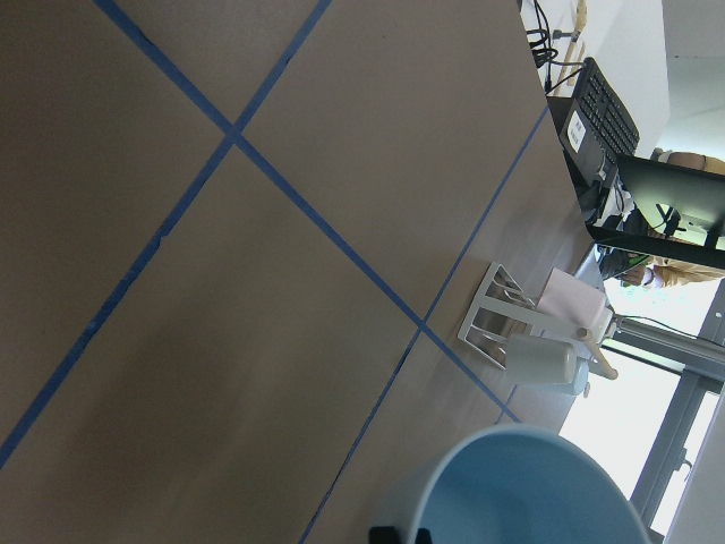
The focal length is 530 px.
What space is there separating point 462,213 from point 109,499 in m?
0.526

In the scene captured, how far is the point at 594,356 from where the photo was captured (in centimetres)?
78.9

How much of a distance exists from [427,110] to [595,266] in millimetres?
747

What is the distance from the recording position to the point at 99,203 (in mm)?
374

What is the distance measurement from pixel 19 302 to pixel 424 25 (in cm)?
46.4

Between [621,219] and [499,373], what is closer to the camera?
[499,373]

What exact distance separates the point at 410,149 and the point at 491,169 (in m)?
0.189

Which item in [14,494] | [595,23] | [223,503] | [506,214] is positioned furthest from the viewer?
[595,23]

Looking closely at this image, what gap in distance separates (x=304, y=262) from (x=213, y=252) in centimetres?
10.6

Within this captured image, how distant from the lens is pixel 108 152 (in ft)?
1.211

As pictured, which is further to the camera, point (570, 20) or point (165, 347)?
point (570, 20)

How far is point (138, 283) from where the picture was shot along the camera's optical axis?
0.412 meters

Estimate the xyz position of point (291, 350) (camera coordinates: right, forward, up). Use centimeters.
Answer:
(-7.5, 55.7, -8.0)

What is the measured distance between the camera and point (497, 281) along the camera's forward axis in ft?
2.773

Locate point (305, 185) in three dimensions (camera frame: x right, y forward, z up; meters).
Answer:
(-0.056, 0.507, 0.087)

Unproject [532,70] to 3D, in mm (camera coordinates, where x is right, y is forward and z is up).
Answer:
(243, 753, 292)

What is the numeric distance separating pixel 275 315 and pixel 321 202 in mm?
122

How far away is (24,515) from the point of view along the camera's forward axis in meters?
0.396

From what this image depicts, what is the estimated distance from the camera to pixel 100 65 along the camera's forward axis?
351 millimetres

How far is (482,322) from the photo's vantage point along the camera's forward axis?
0.844 meters

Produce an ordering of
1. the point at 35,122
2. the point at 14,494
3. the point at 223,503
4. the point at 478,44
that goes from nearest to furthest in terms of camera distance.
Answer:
the point at 35,122, the point at 14,494, the point at 223,503, the point at 478,44

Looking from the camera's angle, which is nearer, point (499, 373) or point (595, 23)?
point (499, 373)

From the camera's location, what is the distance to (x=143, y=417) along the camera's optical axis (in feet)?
1.469
